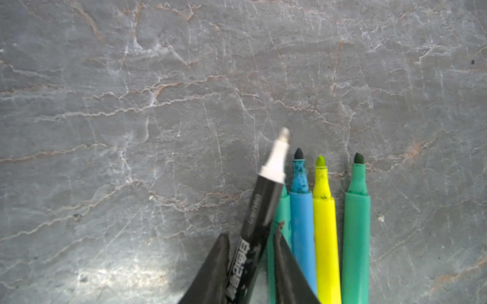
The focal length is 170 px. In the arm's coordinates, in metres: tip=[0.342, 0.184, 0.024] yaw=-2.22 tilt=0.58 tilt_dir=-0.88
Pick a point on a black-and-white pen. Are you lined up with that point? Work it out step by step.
Black-and-white pen: at (260, 205)
Going straight down, the gripper lands at: (247, 244)
Offset right in the picture ≈ 0.004 m
Offset up in the picture ≈ 0.022 m
Picture right, in the arm's axes = (cos(yaw), sin(yaw)) = (cos(-2.22), sin(-2.22)) = (-0.605, -0.797)
Picture up, in the arm's axes = (-sin(yaw), cos(yaw)) = (0.797, -0.605)
Move = offset right × picture right + offset up × picture up = 0.004 × (-0.605, -0.797) + 0.022 × (0.797, -0.605) = (0.015, -0.016) m
New position = tip + move = (0.342, 0.184) + (0.015, -0.016) = (0.357, 0.168) m
Length of the move = √(0.015² + (-0.016)²) = 0.022 m
Lined up (within 0.02 m)? 0.022 ≥ 0.02, so no
